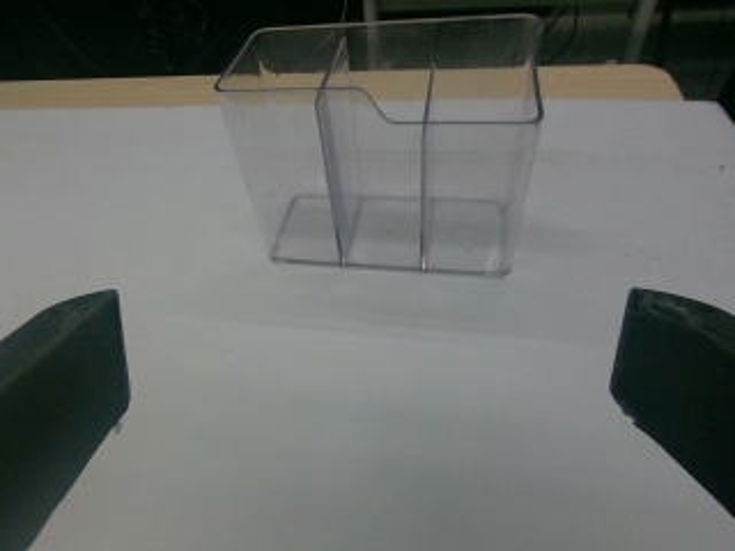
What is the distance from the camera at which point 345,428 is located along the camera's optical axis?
20.4cm

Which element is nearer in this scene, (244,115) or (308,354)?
(244,115)

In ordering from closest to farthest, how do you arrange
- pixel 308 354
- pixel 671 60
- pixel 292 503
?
1. pixel 292 503
2. pixel 308 354
3. pixel 671 60

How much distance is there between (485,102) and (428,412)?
5.77 inches

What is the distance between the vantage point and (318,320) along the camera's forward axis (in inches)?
9.55

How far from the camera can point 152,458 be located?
19.9 centimetres

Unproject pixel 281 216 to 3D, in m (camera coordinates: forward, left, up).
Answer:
(0.244, 0.043, 0.029)

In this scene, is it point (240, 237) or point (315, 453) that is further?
point (240, 237)

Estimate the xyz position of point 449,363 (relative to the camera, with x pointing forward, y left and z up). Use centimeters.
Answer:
(22.2, -3.5, -3.8)

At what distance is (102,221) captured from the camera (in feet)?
1.013

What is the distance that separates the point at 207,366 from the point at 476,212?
141mm

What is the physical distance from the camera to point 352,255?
0.261m

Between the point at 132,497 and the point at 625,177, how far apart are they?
11.79 inches

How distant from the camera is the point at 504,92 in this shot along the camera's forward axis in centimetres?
23.9

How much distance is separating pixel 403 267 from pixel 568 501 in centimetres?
12.7

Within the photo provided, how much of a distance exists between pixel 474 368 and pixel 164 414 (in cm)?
13.7

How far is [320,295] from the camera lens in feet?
0.833

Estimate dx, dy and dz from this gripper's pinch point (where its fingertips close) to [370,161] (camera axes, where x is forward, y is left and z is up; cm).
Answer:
(9.7, -0.3, 5.4)

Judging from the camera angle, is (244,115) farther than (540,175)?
No

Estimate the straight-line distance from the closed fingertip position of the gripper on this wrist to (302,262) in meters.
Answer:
0.162

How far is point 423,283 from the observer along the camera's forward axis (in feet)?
0.833

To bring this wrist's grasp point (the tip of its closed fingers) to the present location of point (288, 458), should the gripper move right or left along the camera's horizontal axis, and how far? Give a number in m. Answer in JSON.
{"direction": "left", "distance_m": 0.030}

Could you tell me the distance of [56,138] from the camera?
1.276 ft

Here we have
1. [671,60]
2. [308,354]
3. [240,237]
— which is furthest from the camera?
[671,60]

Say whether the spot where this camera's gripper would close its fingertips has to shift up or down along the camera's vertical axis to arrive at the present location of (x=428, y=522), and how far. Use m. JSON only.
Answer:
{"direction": "down", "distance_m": 0.081}

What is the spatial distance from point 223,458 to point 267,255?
0.116 metres

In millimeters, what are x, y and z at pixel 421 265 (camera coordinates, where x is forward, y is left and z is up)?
(257, -27, 5)
